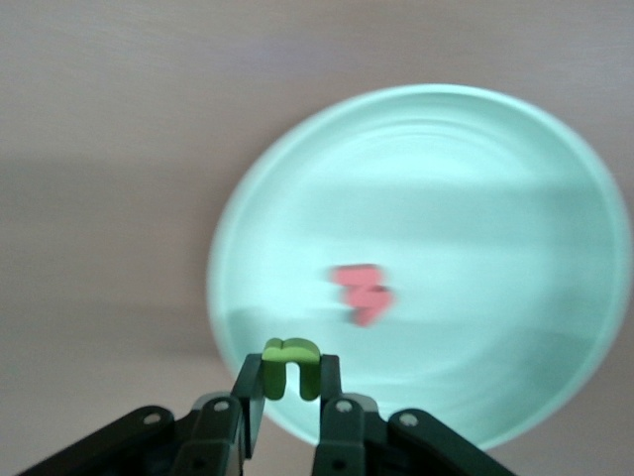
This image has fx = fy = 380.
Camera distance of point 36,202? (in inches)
7.7
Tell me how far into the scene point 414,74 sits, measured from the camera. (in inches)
7.1
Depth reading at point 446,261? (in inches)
7.9
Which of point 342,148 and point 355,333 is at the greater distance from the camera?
point 355,333
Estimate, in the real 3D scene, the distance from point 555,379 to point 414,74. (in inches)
6.9
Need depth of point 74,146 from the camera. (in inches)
7.4
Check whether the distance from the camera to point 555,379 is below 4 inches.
no
